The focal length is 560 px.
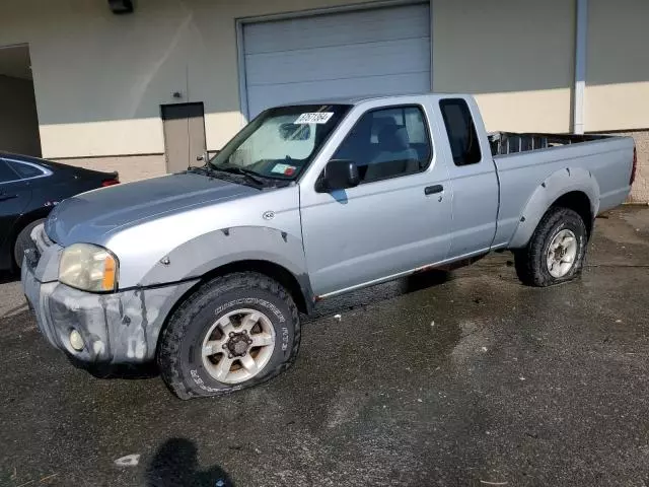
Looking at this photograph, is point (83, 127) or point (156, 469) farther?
point (83, 127)

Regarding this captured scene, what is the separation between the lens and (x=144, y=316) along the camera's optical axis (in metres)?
3.01

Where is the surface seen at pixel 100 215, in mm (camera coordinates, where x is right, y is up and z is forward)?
(-1319, 165, 3318)

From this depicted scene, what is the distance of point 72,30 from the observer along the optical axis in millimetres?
10531

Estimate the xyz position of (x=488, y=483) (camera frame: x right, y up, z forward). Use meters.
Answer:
(0.75, -1.10, 2.58)

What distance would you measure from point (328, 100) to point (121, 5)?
7.46 meters

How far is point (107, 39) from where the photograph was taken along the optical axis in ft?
34.1

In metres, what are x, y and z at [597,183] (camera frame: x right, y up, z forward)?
(2.50, 0.55, 5.15)

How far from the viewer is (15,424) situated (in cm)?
325

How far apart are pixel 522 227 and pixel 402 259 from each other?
4.54 feet

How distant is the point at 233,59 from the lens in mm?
9953

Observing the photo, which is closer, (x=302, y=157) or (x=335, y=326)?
(x=302, y=157)

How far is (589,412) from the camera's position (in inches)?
123

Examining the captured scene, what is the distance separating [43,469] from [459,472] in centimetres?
205

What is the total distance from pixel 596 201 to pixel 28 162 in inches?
233

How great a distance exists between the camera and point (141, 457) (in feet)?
9.45

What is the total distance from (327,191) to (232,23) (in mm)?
7362

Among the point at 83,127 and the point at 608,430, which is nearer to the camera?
the point at 608,430

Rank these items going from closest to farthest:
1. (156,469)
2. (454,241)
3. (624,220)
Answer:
(156,469) < (454,241) < (624,220)

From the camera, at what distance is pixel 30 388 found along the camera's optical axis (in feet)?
12.1

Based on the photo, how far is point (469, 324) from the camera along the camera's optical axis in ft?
14.7

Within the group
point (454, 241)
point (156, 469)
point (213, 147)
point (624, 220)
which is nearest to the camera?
point (156, 469)

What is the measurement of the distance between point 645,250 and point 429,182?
3872 mm
